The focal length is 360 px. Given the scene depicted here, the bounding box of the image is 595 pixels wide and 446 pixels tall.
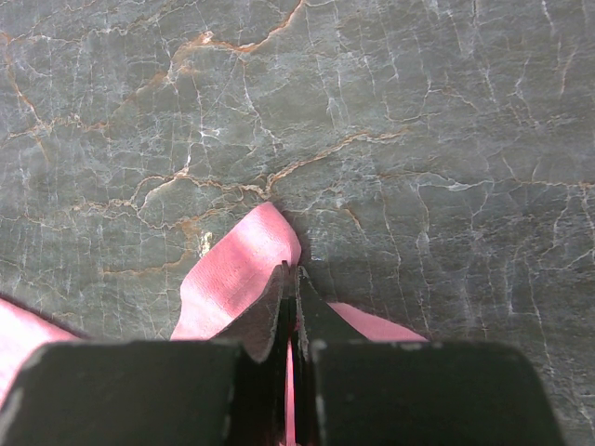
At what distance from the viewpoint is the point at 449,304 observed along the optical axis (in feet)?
0.42

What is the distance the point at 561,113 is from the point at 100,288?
22.9 centimetres

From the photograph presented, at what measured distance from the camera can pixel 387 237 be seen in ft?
0.46

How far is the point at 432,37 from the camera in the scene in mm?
132

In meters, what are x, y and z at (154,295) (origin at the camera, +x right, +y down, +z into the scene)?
(-0.074, 0.038, 0.189)

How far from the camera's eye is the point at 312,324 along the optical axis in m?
0.09

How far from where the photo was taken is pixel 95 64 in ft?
0.69

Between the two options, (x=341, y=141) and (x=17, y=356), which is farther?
(x=17, y=356)

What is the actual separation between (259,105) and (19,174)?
187 millimetres

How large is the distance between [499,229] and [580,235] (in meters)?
0.02

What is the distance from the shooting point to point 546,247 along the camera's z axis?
0.12 meters

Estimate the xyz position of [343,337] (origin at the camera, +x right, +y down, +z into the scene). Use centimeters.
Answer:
(1.0, 2.5, 7.9)

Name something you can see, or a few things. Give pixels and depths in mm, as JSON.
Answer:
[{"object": "bright pink cotton t-shirt", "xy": [240, 269], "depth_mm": 160}]

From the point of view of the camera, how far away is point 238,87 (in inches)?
6.60

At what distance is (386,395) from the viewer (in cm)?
3.1

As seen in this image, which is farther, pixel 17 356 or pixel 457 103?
pixel 17 356

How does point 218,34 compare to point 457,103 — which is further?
point 218,34

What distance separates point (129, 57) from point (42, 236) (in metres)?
0.13
